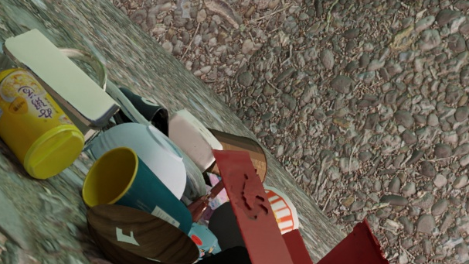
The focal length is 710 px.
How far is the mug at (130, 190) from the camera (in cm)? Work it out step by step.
Edges: (81, 189), (192, 218)
True span across the view ≈ 13.1 cm
Span in the image = √((192 - 81)² + (218 - 189)²) = 115 px
Depth = focal length × true span / span in the image = 710 × 13.1 / 115 = 80.9 cm
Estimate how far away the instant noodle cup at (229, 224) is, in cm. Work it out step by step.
Edges: (212, 232), (292, 204)
True span across the view ≈ 13.2 cm
Span in the image = √((292 - 212)² + (232 - 204)²) = 85 px
Depth = focal length × true span / span in the image = 710 × 13.2 / 85 = 110.3 cm
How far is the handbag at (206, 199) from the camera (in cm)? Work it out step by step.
Edges: (191, 215), (226, 187)
True span across the view ≈ 6.6 cm
Span in the image = √((226 - 191)² + (215 - 187)²) = 45 px
Depth = focal length × true span / span in the image = 710 × 6.6 / 45 = 104.1 cm
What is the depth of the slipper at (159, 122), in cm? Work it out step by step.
Edges: (108, 82), (207, 192)
True span across the view ≈ 23.4 cm
Span in the image = √((207 - 108)² + (192 - 82)²) = 148 px
Depth = focal length × true span / span in the image = 710 × 23.4 / 148 = 112.3 cm
